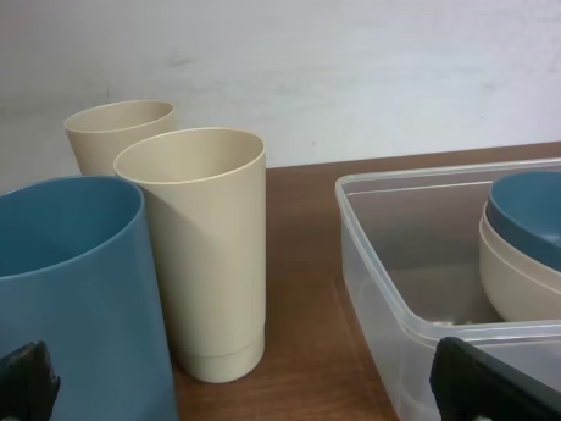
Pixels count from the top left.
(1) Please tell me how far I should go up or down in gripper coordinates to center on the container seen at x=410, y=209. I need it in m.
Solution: Down by 0.08 m
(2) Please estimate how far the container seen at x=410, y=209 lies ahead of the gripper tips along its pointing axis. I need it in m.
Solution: 0.26 m
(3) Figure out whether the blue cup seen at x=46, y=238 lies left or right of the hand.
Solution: Left
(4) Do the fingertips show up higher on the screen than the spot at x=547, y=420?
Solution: Yes
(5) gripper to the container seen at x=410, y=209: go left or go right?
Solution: Right
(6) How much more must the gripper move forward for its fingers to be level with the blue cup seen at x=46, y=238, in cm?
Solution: 14 cm
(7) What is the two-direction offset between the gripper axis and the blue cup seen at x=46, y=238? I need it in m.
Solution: Left by 0.12 m; down by 0.04 m
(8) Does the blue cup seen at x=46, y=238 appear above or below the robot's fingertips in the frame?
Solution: Above
